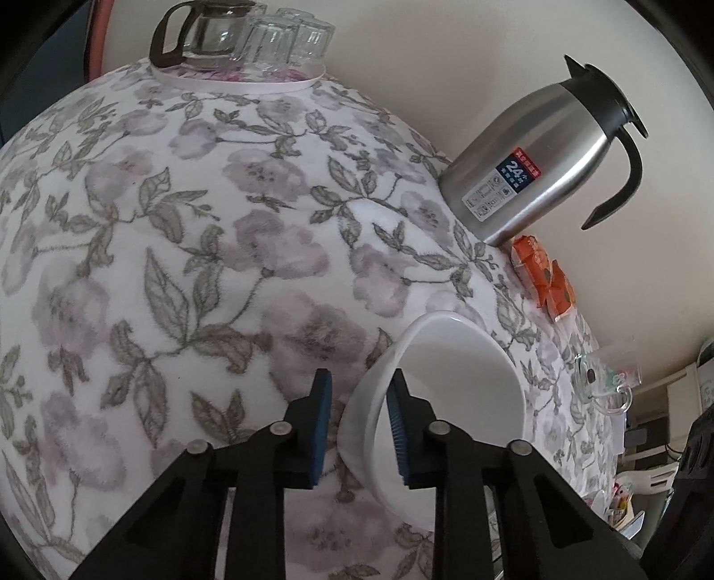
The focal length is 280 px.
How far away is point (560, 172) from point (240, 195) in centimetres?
30.8

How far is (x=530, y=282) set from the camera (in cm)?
30.0

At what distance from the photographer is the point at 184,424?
114 millimetres

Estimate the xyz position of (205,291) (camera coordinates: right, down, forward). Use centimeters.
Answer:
(-8.9, -0.9, 14.4)

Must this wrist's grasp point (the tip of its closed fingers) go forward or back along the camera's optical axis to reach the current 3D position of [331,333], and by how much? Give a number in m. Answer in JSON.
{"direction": "forward", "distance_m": 0.040}

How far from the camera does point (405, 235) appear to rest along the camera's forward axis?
0.783 feet

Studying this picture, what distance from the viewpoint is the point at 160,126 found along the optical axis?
0.543 feet

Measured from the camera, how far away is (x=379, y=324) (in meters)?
0.190

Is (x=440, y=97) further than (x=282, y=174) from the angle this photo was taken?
Yes

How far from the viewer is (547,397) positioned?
0.258m

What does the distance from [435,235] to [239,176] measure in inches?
7.48

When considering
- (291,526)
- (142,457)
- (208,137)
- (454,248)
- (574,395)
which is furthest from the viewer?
(574,395)

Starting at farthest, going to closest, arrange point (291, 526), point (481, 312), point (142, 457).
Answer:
point (481, 312) > point (291, 526) > point (142, 457)

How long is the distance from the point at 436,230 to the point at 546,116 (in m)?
0.181

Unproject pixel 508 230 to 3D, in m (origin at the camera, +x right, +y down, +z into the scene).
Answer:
(0.181, -0.091, 0.282)

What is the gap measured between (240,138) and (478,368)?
0.270 meters

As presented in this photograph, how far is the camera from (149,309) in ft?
0.409

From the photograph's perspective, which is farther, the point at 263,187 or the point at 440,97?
the point at 440,97

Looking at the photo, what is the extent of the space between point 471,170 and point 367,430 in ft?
0.946

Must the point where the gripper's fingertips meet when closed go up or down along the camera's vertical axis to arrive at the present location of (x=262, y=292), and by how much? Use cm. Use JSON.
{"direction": "up", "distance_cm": 4.4}

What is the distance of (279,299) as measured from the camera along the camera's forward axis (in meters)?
0.163

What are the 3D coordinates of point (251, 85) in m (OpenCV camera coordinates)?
(-0.122, -0.260, 0.226)

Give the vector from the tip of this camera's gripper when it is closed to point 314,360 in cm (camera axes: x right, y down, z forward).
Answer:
(-2.4, -0.3, 3.0)

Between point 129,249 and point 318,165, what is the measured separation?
0.175 meters

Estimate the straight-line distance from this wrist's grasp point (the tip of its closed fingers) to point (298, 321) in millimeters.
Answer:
55

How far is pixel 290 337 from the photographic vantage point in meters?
0.159
